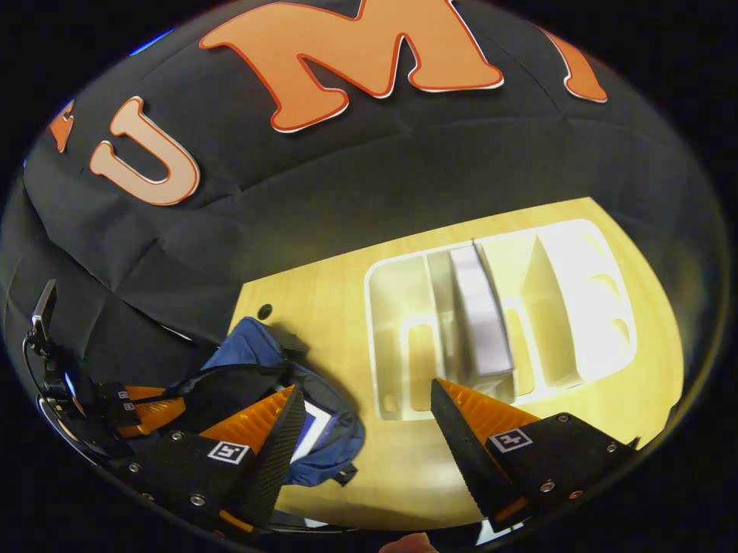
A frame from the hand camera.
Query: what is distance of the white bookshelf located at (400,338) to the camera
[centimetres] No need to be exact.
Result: 44 centimetres
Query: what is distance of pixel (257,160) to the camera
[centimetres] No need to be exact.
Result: 34 centimetres
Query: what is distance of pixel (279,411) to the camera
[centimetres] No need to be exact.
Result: 10 centimetres
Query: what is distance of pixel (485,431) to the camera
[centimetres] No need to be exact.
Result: 8 centimetres
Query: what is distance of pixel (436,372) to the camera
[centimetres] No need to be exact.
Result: 39 centimetres
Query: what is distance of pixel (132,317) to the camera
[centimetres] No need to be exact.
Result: 64 centimetres
